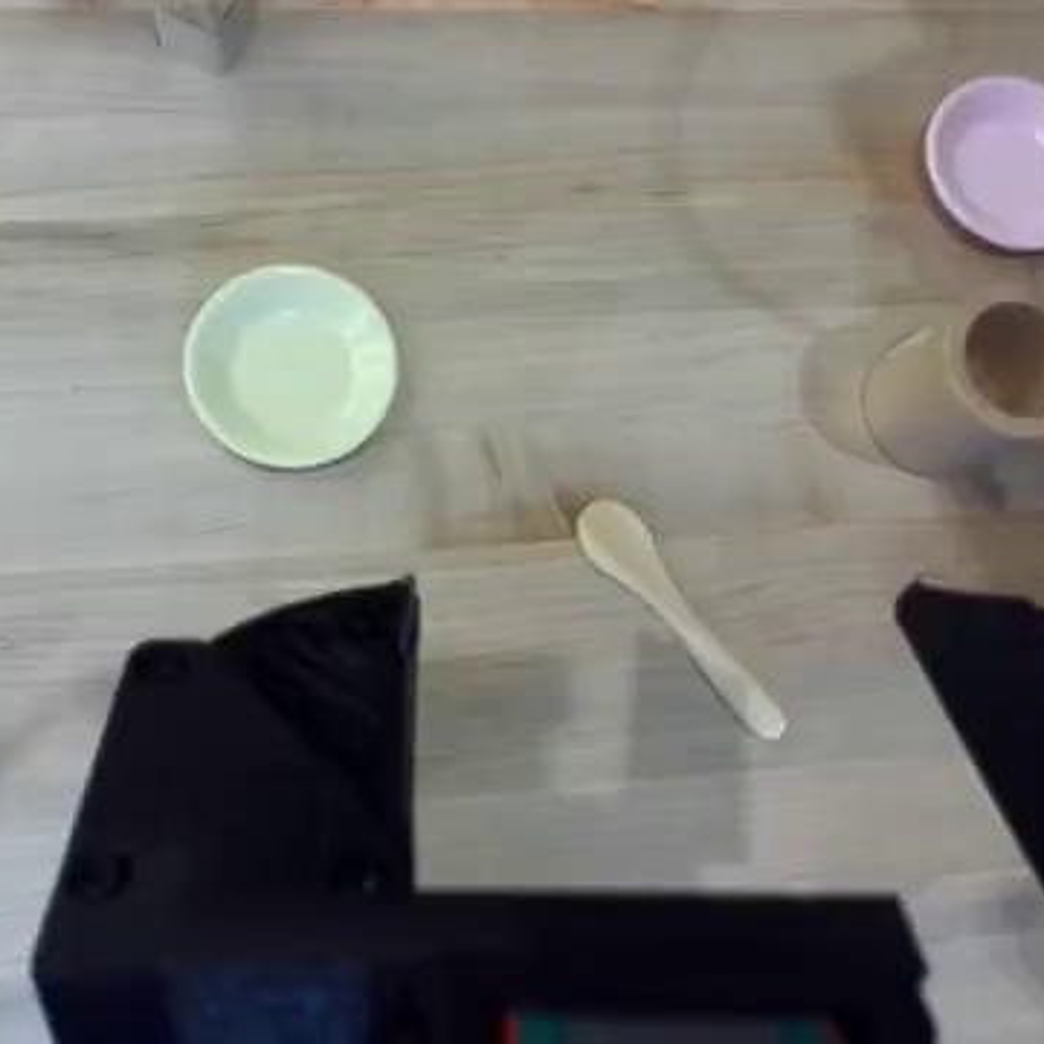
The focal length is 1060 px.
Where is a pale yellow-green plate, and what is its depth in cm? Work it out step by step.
Pixel: (294, 358)
Opposite edges: (187, 366), (395, 366)
Size in the image = 395 − 187 = 208 px
Real size ≈ 7.8 cm
Distance = focal length × real size ÷ size in the image = 1060 × 7.8 ÷ 208 = 39.8 cm
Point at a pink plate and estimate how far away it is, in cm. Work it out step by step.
Pixel: (1007, 149)
Opposite edges: (1015, 79), (1015, 250)
Size in the image = 250 − 79 = 171 px
Real size ≈ 7.6 cm
Distance = focal length × real size ÷ size in the image = 1060 × 7.6 ÷ 171 = 47.1 cm
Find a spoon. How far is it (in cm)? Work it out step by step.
Pixel: (610, 526)
Opposite edges: (586, 509), (785, 720)
Size in the image = √((785 − 586)² + (720 − 509)²) = 290 px
Real size ≈ 11.0 cm
Distance = focal length × real size ÷ size in the image = 1060 × 11.0 ÷ 290 = 40.2 cm
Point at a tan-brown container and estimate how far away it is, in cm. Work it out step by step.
Pixel: (984, 381)
Opposite edges: (950, 317), (1002, 452)
Size in the image = √((1002 − 950)² + (452 − 317)²) = 145 px
Real size ≈ 5.2 cm
Distance = focal length × real size ÷ size in the image = 1060 × 5.2 ÷ 145 = 38.0 cm
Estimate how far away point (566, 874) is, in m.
0.384
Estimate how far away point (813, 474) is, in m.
0.423
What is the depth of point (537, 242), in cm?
42.9
